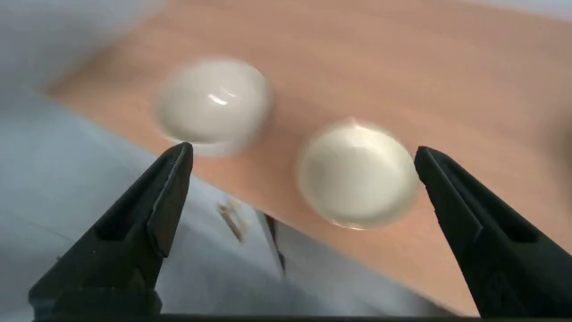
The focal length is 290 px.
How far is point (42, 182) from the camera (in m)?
0.656
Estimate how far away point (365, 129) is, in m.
0.395
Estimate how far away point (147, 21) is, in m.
0.577
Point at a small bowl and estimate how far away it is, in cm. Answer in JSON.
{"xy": [356, 173], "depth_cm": 37.9}
